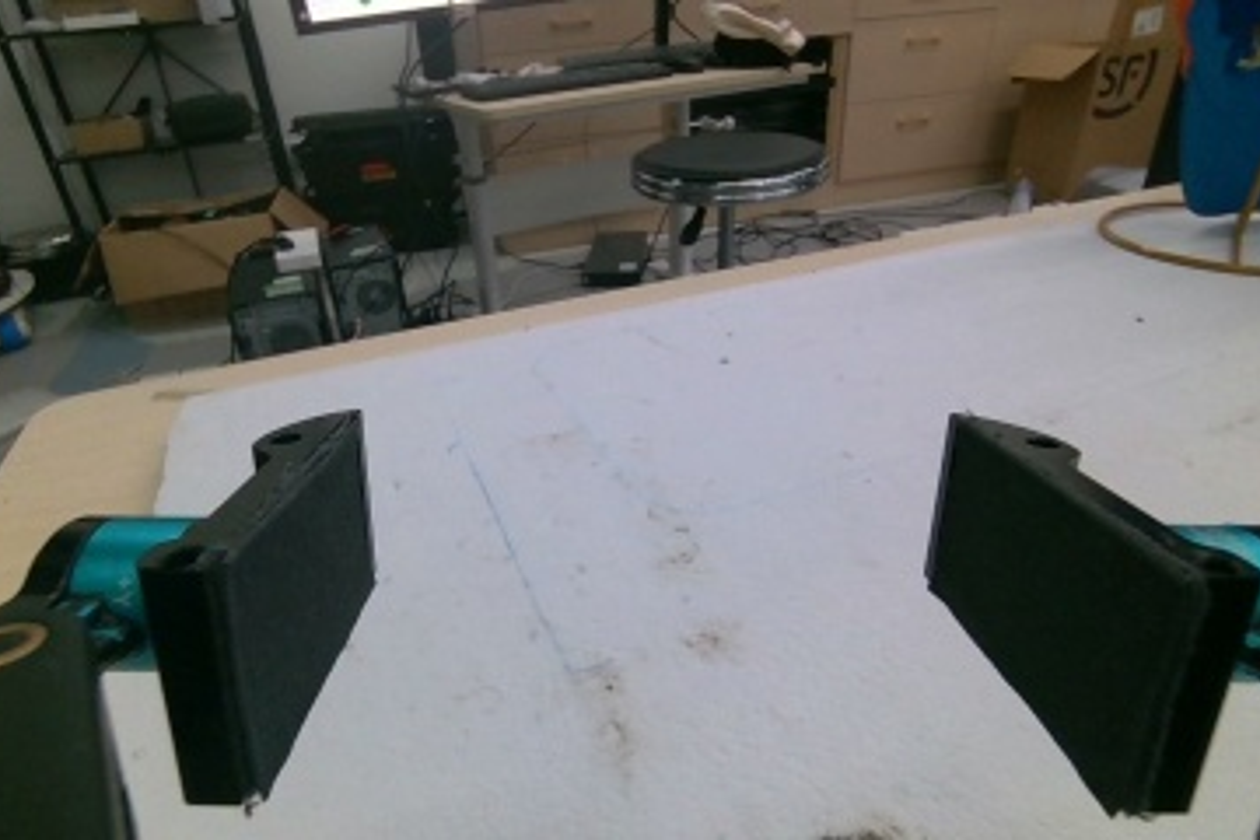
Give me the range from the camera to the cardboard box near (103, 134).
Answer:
249.8cm
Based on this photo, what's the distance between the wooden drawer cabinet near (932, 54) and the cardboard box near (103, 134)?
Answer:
287.8cm
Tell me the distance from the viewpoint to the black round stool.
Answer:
113.8cm
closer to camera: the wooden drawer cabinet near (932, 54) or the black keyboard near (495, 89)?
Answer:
the black keyboard
